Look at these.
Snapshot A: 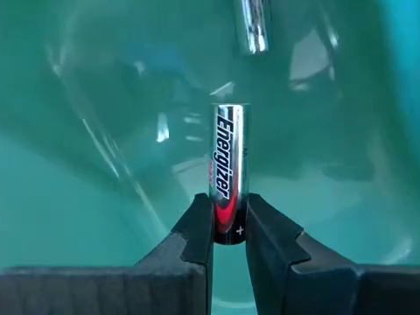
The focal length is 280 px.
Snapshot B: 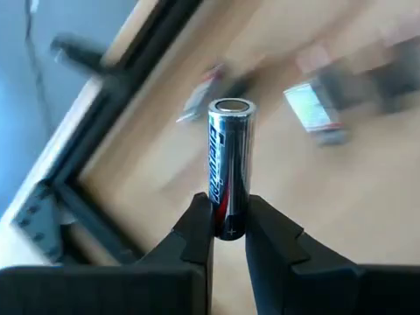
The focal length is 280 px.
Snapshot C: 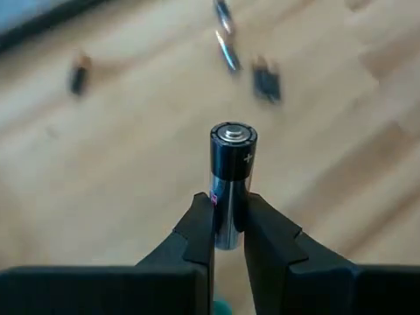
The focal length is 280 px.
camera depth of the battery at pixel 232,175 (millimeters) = 89
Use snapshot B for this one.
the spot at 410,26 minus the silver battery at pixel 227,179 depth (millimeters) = 90
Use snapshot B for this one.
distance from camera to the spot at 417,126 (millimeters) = 187
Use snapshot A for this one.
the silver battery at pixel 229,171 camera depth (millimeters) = 91
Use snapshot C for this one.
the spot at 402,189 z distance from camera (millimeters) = 307
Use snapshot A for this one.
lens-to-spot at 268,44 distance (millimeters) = 110
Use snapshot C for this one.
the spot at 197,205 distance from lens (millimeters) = 94
